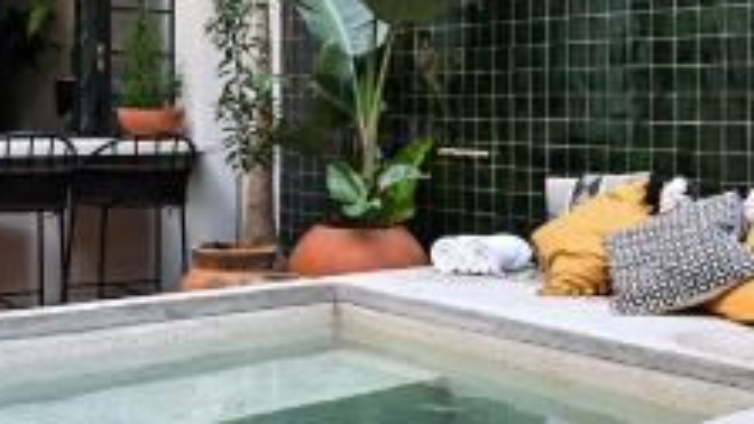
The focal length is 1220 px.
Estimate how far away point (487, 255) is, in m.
4.645
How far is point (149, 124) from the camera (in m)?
6.145
